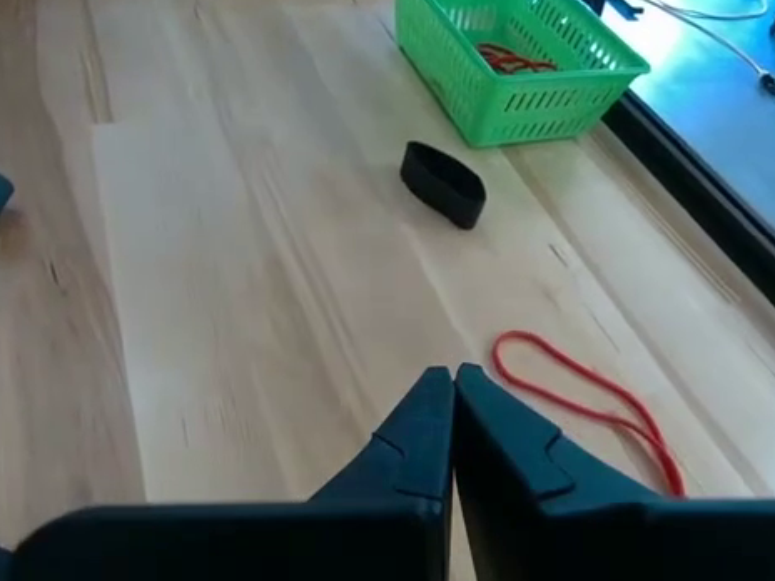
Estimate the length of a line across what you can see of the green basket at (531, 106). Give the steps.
Real size ≈ 13.9 cm
Edges: (418, 70), (647, 70)
Size in pixels = 647 - 418 = 229 px
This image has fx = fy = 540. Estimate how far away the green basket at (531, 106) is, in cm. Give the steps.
Distance from the camera = focal length · real size / size in pixels = 540 · 13.9 / 229 = 32.8 cm
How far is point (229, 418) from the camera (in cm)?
20.1
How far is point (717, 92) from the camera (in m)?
2.356
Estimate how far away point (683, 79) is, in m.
2.378
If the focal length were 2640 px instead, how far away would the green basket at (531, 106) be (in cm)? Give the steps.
Distance from the camera = focal length · real size / size in pixels = 2640 · 13.9 / 229 = 160.2 cm
